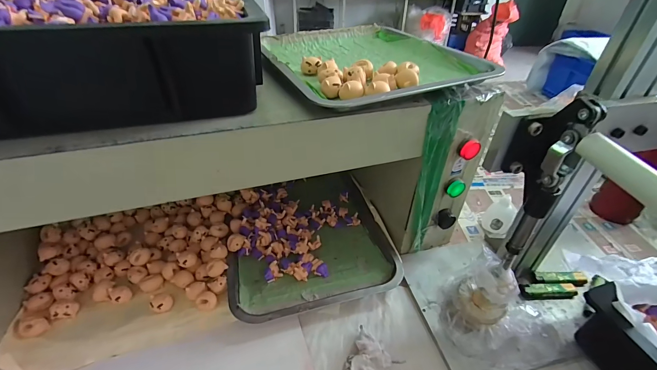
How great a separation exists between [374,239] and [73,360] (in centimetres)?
44.7

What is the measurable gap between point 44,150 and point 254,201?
324 mm

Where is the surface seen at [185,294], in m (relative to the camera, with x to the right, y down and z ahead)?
(-0.208, 0.159, 0.442)

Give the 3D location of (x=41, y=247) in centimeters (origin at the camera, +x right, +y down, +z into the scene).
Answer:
(-41.2, 9.0, 43.8)

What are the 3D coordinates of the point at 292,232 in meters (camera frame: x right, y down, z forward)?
(-0.062, 0.082, 0.519)

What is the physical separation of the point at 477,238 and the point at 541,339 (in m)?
0.18

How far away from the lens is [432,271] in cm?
49.4

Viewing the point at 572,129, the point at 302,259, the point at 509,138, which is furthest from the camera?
the point at 302,259

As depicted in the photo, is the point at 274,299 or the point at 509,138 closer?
the point at 509,138

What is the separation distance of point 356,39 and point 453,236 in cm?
40.7

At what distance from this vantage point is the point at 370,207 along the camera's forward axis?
56.5 cm

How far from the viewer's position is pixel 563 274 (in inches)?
18.38

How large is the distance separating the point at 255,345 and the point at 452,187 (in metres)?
0.35

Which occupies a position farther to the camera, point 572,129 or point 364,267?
point 364,267

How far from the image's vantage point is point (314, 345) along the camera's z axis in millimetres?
406

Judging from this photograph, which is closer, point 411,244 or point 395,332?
point 395,332

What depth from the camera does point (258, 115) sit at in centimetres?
32.1

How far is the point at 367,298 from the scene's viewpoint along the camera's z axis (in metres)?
0.47

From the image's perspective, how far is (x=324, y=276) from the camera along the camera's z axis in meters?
0.47

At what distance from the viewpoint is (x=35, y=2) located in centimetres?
27.7

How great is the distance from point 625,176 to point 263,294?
42.1 centimetres

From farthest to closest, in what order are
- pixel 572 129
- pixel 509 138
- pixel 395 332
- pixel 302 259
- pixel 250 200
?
pixel 250 200, pixel 302 259, pixel 395 332, pixel 509 138, pixel 572 129

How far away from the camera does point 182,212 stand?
0.56m
